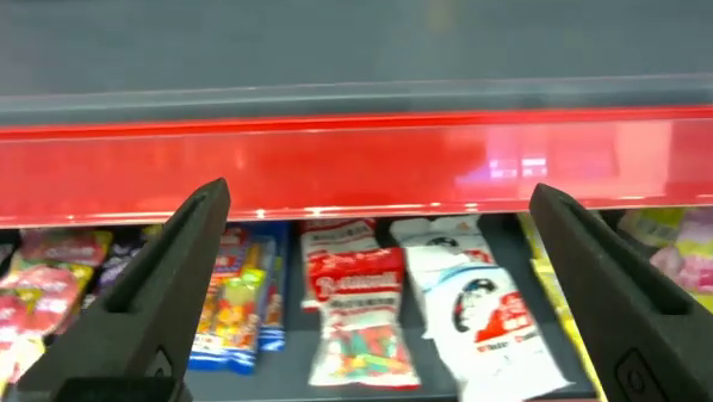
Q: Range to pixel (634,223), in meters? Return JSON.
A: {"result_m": 0.585}
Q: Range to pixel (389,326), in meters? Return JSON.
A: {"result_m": 0.473}
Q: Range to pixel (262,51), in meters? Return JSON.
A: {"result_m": 0.174}
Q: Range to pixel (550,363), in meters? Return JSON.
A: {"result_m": 0.442}
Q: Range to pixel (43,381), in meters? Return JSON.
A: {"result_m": 0.063}
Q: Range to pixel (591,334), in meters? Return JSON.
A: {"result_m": 0.095}
